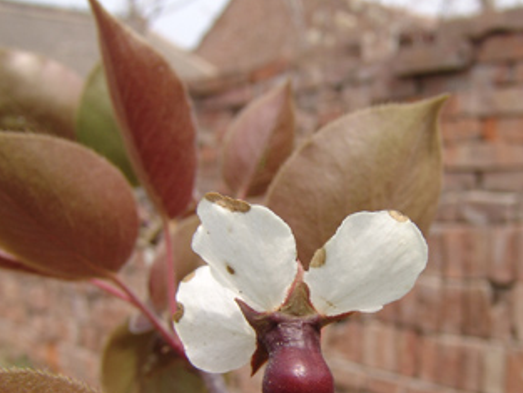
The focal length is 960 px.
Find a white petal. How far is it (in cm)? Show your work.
Location: (366, 263)
Endpoints: (311, 300), (418, 229)
Size in pixels = sqrt((418 - 311)**2 + (300 - 229)**2) = 128 px
Real size ~ 1.5 cm
Depth = focal length * real size / size in pixels = 960 * 1.5 / 128 = 11.2 cm
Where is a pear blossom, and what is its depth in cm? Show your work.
Location: (279, 275)
Endpoints: (179, 301), (423, 241)
Size in pixels = sqrt((423 - 179)**2 + (301 - 241)**2) = 251 px
Real size ~ 2.9 cm
Depth = focal length * real size / size in pixels = 960 * 2.9 / 251 = 11.1 cm
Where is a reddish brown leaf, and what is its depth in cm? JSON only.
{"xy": [149, 114], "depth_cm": 14.9}
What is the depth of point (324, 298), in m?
0.112
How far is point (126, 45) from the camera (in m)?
0.144
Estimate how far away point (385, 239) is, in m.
0.109
